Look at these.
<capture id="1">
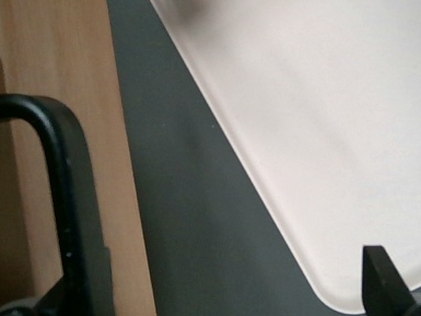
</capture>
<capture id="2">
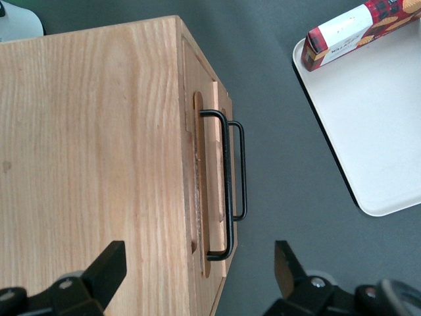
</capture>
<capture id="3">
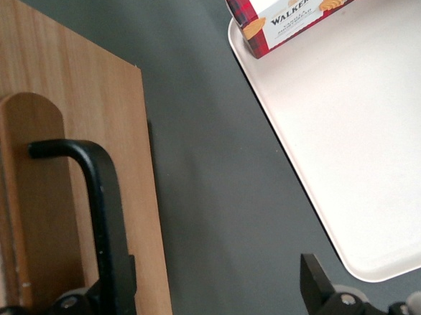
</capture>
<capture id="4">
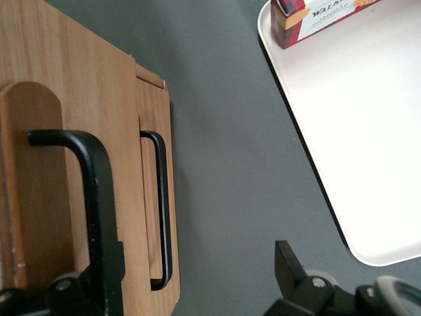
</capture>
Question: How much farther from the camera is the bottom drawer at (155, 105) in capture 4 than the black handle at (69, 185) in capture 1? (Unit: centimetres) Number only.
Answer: 20.0

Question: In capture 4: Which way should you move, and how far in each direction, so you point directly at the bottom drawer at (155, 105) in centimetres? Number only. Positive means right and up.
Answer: (-6.5, 9.7)

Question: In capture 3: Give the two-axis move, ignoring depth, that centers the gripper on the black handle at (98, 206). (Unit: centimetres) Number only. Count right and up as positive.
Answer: (-4.5, 4.1)

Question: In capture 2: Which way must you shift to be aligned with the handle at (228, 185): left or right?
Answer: right

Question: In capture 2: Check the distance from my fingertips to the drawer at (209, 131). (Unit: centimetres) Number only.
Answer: 19.4

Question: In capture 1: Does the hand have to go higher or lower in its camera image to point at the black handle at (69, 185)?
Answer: up

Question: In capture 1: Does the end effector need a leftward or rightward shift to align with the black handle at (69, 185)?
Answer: left

